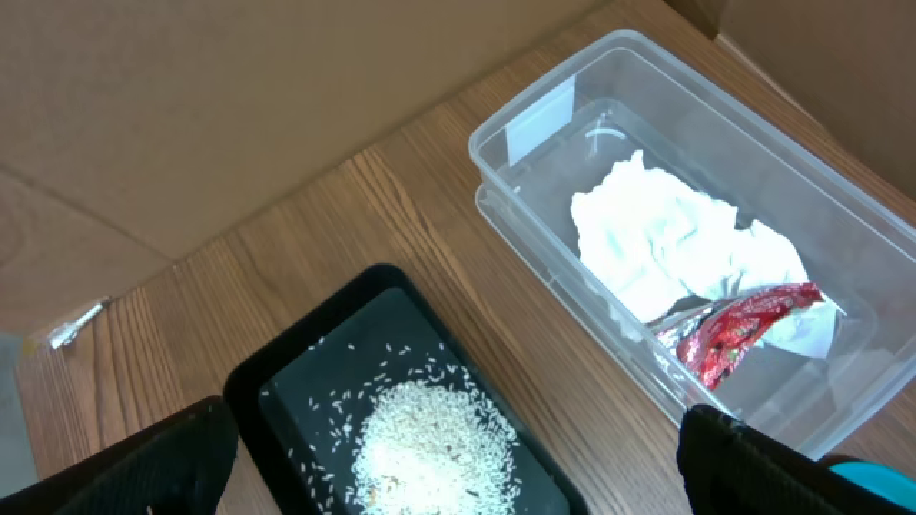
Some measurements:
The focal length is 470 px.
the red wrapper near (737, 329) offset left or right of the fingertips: 22 cm right
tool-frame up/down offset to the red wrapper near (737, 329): 14 cm down
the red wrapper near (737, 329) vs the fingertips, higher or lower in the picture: higher
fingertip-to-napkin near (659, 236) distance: 37 cm
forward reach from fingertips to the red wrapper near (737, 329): 23 cm
